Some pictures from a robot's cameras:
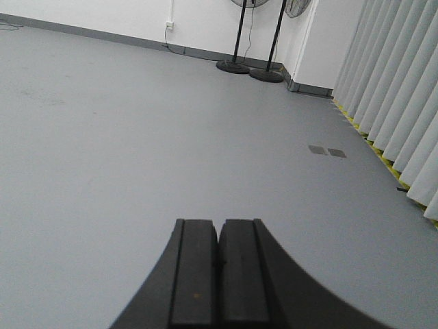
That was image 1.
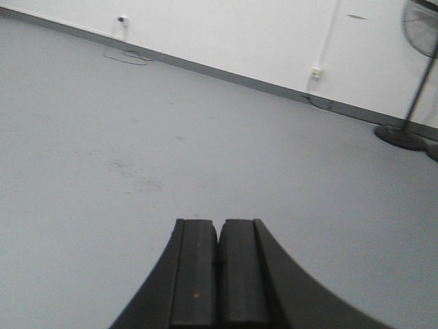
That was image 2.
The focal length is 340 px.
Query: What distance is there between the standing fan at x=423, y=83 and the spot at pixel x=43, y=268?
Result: Roughly 9.1 feet.
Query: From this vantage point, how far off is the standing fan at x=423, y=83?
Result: Roughly 8.6 feet.
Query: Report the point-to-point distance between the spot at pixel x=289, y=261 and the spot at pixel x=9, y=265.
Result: Roughly 4.2 feet.
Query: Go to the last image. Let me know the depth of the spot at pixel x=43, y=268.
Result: Roughly 3.7 feet.
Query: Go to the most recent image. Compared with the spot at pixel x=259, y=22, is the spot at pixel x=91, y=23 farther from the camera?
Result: Yep.
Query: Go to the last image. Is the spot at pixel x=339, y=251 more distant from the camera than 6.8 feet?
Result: Nope.
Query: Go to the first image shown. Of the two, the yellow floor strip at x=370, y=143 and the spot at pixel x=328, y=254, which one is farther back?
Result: The yellow floor strip at x=370, y=143.
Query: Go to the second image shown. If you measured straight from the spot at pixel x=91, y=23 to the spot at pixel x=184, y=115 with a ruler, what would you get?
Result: Roughly 7.0 feet.
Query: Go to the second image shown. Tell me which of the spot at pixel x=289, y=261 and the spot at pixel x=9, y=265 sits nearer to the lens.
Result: The spot at pixel x=289, y=261.
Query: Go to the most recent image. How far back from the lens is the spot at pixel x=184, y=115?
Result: Roughly 8.2 feet.
